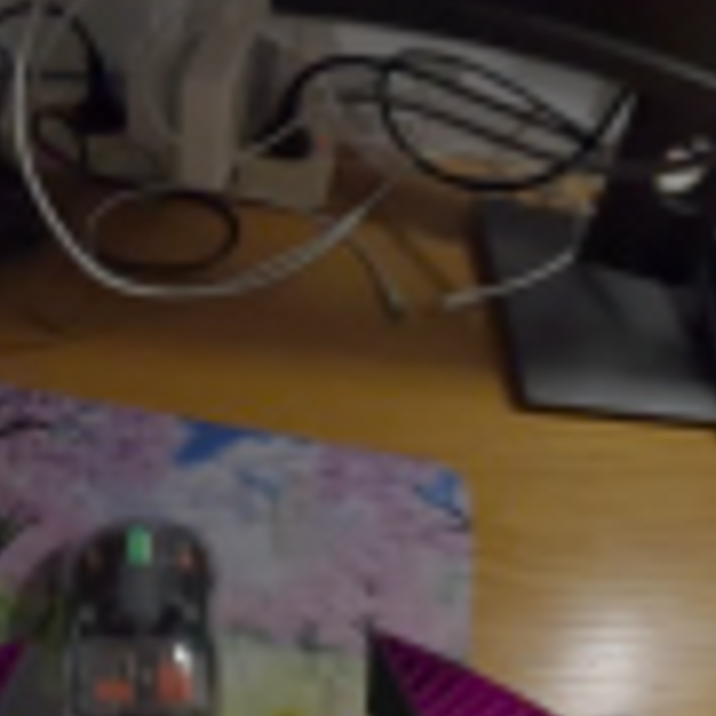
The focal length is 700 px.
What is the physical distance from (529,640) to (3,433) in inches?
10.33

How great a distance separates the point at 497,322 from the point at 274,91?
0.209m

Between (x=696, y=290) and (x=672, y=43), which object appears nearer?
(x=672, y=43)

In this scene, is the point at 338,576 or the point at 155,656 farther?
the point at 338,576

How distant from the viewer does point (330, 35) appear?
0.446 meters

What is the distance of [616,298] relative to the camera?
45.0 cm

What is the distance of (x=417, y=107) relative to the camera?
1.545 ft

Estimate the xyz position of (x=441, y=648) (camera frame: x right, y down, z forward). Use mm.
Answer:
(39, 120, 275)

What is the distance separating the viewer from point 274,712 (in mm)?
242

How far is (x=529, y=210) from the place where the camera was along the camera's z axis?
49.9cm

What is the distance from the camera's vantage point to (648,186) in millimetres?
423

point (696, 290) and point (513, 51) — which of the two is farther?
point (696, 290)

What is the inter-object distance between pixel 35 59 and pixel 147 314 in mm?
230

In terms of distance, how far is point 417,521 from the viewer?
0.316 m

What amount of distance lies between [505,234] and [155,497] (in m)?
0.299

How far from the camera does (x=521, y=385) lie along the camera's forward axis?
0.382m

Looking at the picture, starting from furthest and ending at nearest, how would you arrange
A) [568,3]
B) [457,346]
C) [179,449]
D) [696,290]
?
[696,290] > [457,346] > [179,449] > [568,3]

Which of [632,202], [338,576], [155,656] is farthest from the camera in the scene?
[632,202]

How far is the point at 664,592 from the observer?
318mm

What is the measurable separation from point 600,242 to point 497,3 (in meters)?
0.245

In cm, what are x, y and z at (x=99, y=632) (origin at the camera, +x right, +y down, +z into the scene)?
(-8.5, 9.4, 21.2)

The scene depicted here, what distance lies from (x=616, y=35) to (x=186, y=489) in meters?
0.273

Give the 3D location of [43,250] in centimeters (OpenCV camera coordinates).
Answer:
(-18.9, -6.8, 39.2)
